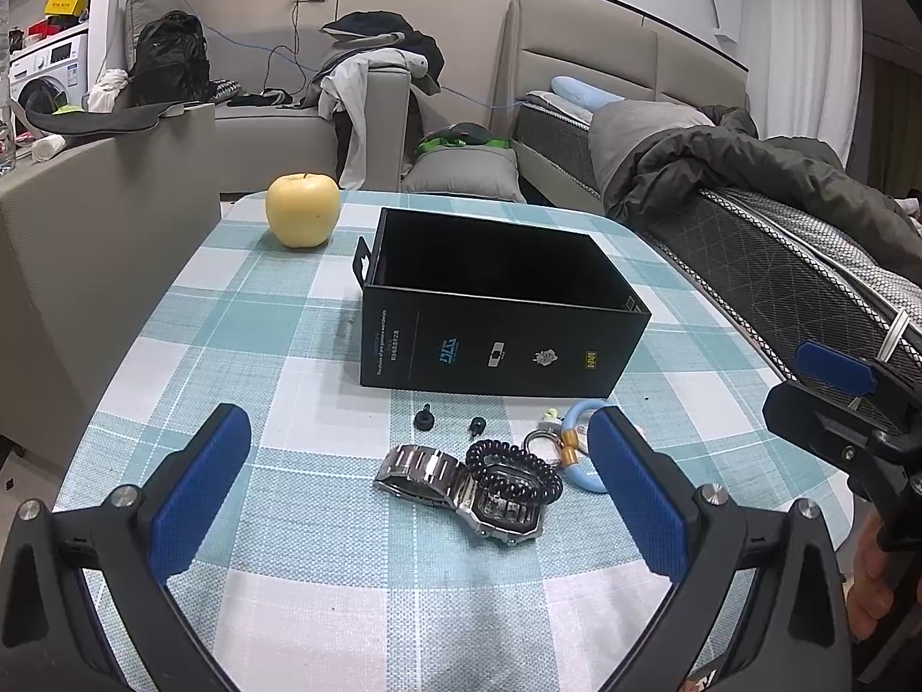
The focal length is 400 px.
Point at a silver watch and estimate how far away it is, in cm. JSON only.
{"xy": [456, 488], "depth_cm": 17.0}
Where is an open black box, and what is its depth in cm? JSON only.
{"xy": [501, 311], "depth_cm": 21.4}
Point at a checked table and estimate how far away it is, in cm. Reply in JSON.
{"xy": [262, 324], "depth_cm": 28.0}
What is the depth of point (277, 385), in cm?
23.3
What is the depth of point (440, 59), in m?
1.380
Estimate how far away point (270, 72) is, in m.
1.534
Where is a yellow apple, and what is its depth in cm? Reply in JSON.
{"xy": [303, 209], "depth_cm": 34.8}
